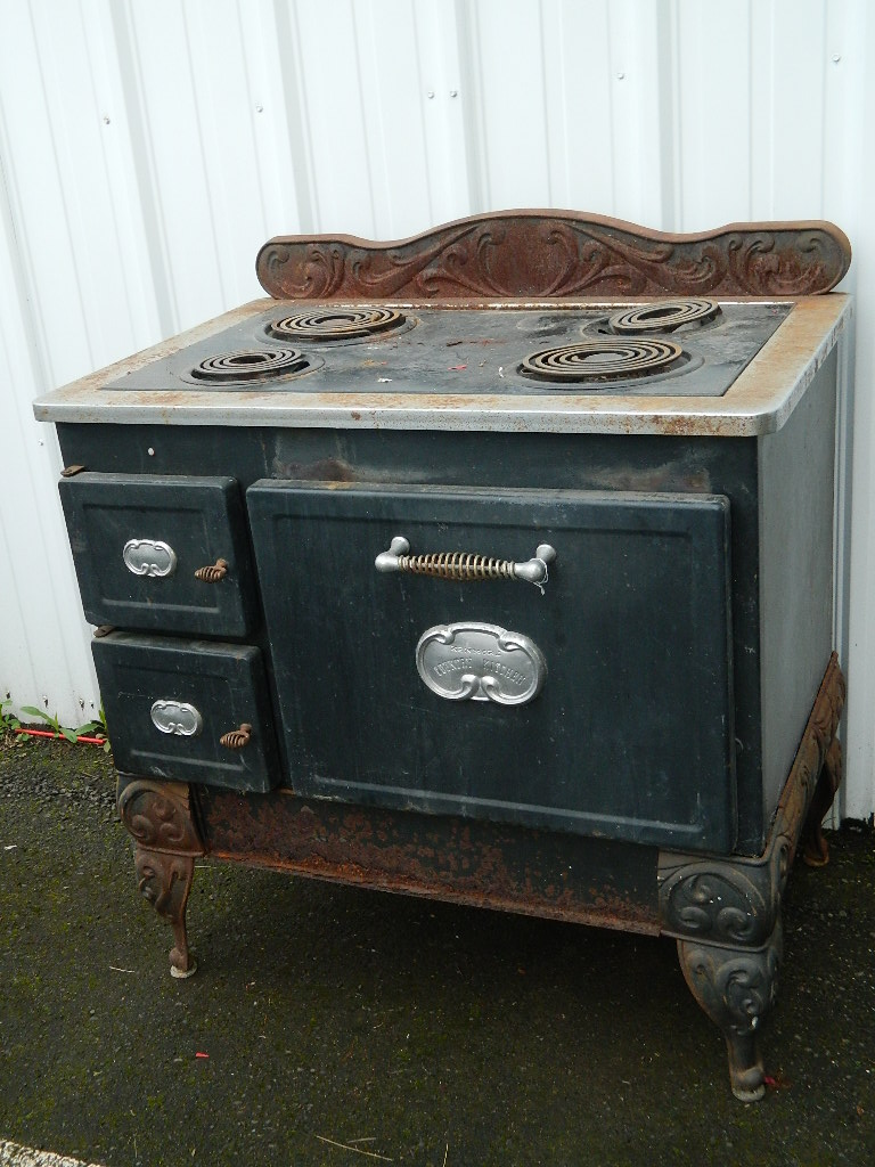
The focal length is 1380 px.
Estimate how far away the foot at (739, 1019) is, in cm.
176.9
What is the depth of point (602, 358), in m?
1.63
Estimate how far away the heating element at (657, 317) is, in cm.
182.0
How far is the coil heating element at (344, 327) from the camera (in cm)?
199.1
